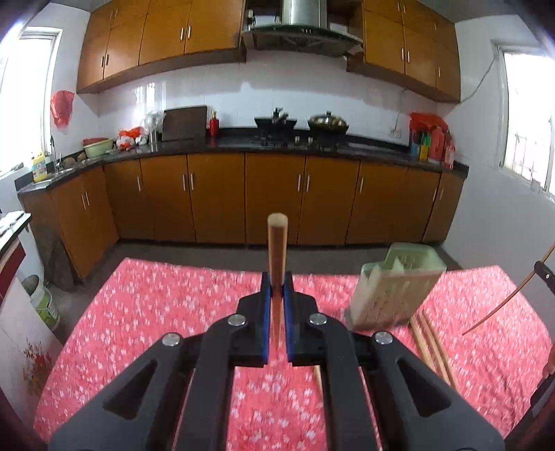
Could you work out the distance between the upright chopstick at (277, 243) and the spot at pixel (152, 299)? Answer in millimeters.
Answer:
372
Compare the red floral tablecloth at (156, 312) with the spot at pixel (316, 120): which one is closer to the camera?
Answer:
red floral tablecloth at (156, 312)
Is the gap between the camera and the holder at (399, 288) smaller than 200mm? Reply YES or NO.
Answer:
NO
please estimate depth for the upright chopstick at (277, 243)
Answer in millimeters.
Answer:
92
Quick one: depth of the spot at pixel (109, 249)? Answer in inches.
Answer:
54.8
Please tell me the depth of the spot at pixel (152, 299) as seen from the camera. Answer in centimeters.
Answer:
34.3
